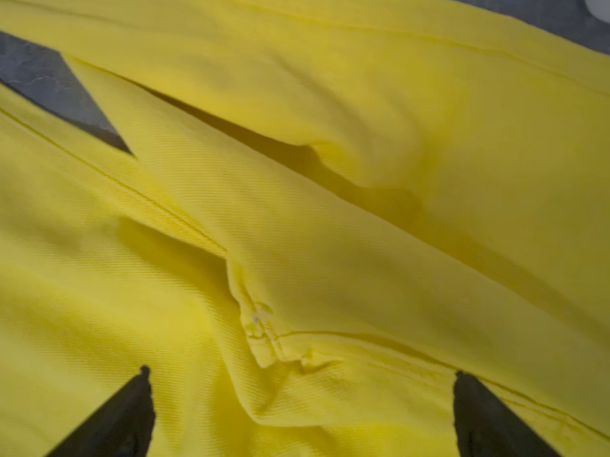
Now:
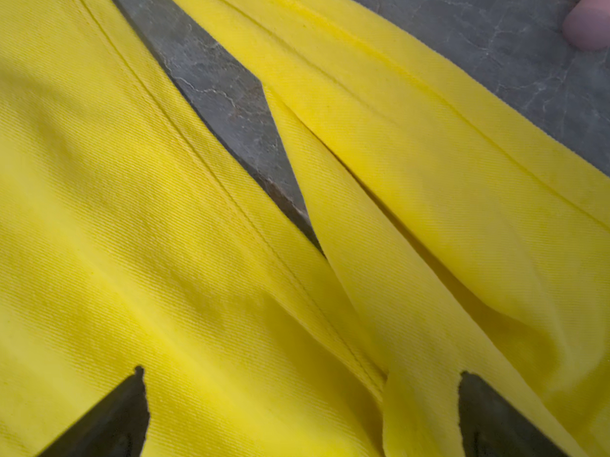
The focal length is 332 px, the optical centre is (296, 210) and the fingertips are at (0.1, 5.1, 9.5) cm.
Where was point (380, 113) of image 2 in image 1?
[153, 29]
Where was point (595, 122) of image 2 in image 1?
out of view
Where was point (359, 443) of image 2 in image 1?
[211, 303]
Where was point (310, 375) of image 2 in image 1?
[171, 265]
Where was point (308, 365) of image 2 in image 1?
[168, 258]
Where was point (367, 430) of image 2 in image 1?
[220, 289]
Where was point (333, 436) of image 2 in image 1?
[198, 308]
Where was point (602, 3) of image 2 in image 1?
out of view
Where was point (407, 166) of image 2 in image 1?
[184, 60]
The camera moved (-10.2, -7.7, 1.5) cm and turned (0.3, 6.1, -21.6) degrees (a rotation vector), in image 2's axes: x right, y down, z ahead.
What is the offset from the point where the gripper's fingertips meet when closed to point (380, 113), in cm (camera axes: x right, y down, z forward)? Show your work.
Same point in image 1: (153, 29)
Lens distortion: small
Without the rotation = (153, 29) rotated by (-0.3, -6.1, 21.6) degrees = (192, -24)
Shift in x = 192 - 380 = -188 px
Pixels from centre = 192 - 296 = -104 px
Depth = (focal length * move right - pixels from centre * move ahead) / shift = (332 * (-10.2) - (-104) * 1.5) / (-188) = (-3386.4 - (-156)) / (-188) = -3230.4 / (-188) = 17.2 cm
Right of the camera ~ 4.4 cm
Down from the camera ~ -4.7 cm
Offset = (right, down, depth) - fingertips = (4.4, -4.7, 17.2) - (0.1, 5.1, 9.5) = (4.3, -9.8, 7.7) cm
Between the fingers? no
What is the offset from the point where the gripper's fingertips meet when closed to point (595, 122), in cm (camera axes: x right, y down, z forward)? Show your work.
Same point in image 1: out of view, so can't triangulate
Estimated depth ~ 18.9 cm
Right of the camera ~ 17.1 cm
Down from the camera ~ -4.7 cm
Offset = (right, down, depth) - fingertips = (17.1, -4.7, 18.9) - (0.1, 5.1, 9.5) = (17.0, -9.8, 9.4) cm
Between the fingers? no
